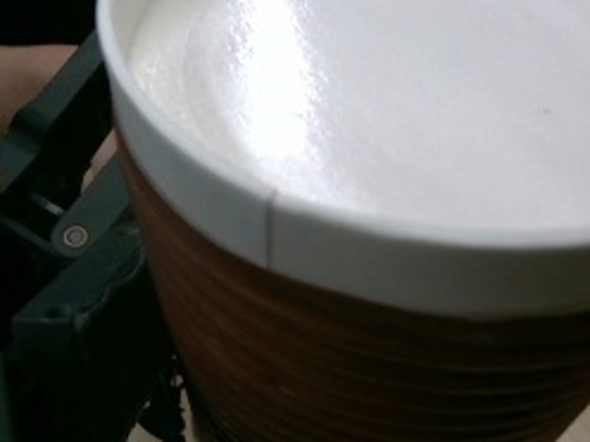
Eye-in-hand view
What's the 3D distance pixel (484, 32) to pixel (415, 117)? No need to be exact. 0.02 m
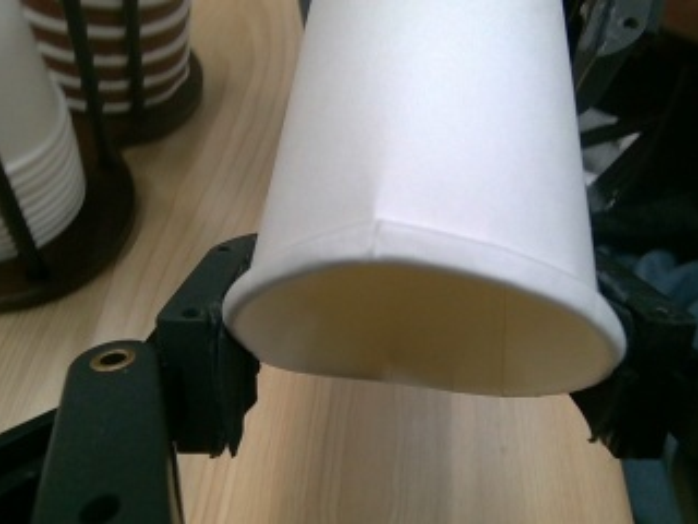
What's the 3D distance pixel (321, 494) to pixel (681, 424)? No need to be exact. 0.14 m
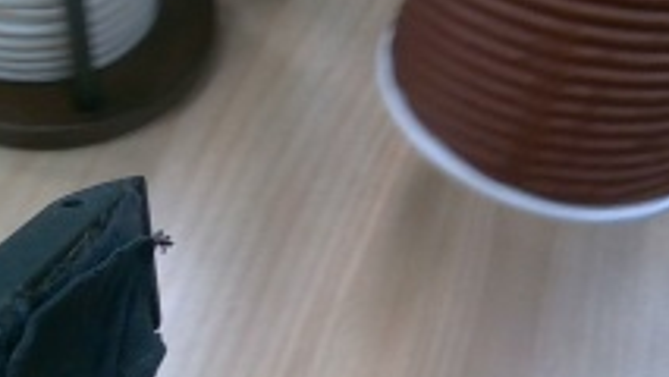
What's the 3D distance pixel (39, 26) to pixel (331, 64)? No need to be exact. 0.10 m
